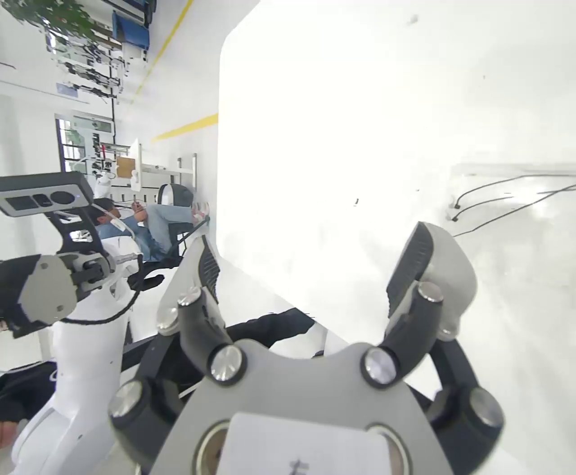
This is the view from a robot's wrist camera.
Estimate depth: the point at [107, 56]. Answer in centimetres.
423.7 cm
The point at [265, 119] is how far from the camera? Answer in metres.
0.418 m
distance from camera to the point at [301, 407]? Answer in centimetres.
4.9 cm
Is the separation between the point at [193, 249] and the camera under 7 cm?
no
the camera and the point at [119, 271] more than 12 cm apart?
yes
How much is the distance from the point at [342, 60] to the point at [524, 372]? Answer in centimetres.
39.8 cm
